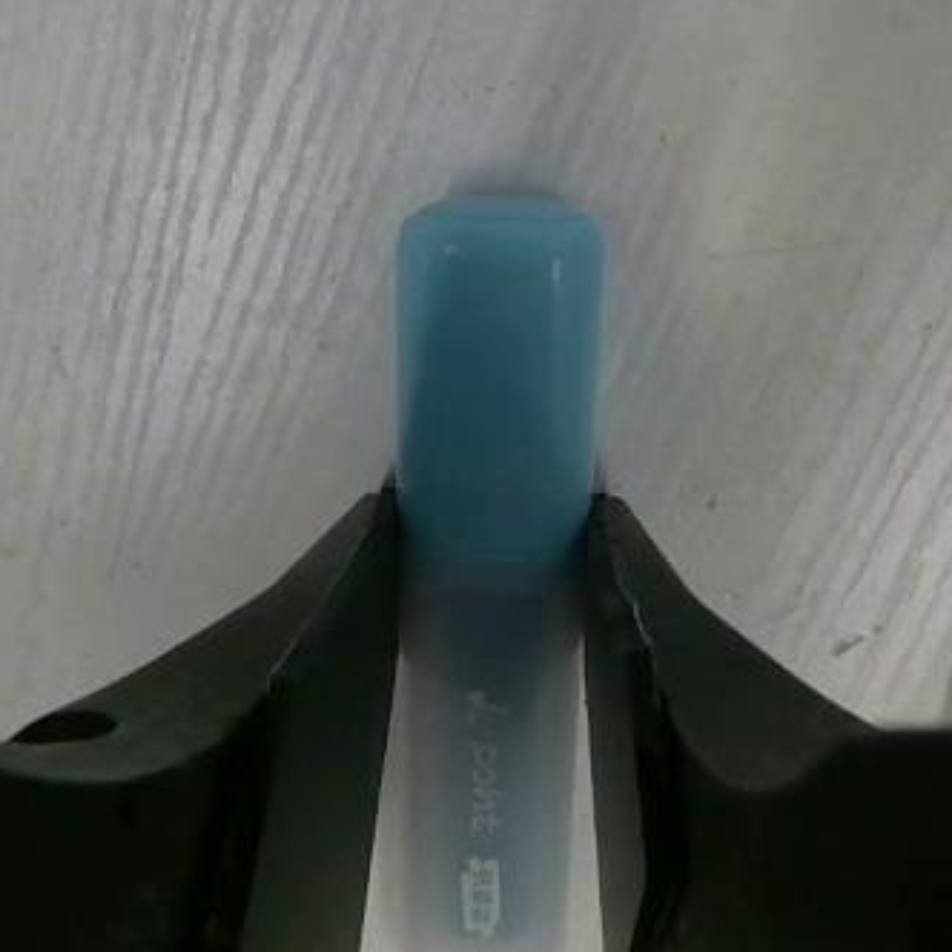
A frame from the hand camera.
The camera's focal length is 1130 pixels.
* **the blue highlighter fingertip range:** 39 mm
